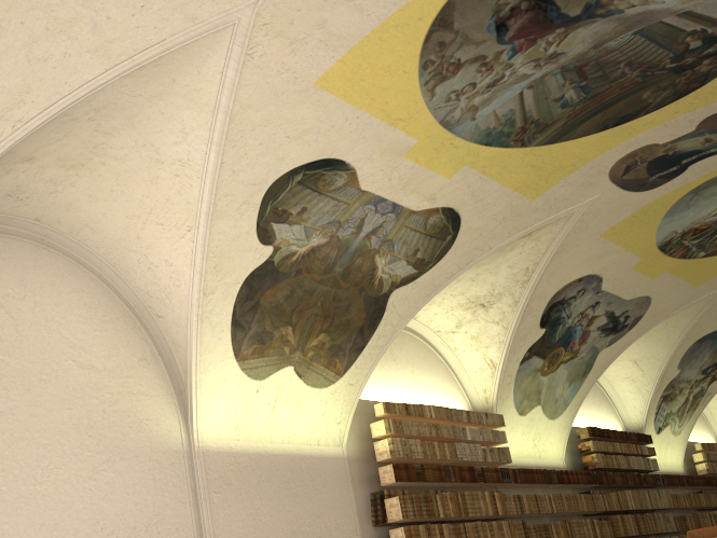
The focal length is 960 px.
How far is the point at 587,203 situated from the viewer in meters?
15.4

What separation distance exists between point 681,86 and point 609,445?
1094 cm

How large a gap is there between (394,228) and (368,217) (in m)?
0.63

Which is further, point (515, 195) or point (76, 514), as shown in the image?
point (515, 195)

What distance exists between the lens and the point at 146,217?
36.6ft

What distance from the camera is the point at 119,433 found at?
11.1 m

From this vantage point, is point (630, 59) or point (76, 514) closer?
point (76, 514)

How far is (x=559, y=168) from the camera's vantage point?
14.1 m

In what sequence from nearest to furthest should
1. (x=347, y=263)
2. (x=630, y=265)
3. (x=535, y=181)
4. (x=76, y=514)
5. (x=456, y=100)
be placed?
1. (x=76, y=514)
2. (x=456, y=100)
3. (x=347, y=263)
4. (x=535, y=181)
5. (x=630, y=265)

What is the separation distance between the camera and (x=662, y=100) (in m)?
13.0

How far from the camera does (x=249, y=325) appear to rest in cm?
1244

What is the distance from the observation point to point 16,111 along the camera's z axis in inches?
347

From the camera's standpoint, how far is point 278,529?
12559 mm

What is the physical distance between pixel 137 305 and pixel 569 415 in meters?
11.7

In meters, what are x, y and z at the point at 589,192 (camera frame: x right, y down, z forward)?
(3.58, -1.18, 15.11)

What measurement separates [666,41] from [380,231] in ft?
14.1

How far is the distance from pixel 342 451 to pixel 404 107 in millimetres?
5522

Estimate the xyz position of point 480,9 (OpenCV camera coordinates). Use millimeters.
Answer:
(1273, -2714, 10291)

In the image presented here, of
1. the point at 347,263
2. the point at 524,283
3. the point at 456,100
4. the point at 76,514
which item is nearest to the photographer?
the point at 76,514

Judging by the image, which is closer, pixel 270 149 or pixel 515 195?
pixel 270 149

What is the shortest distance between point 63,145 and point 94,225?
1.54 meters

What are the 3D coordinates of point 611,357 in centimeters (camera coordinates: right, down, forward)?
(556, 195, 2107)

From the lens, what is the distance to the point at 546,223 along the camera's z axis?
15439 millimetres
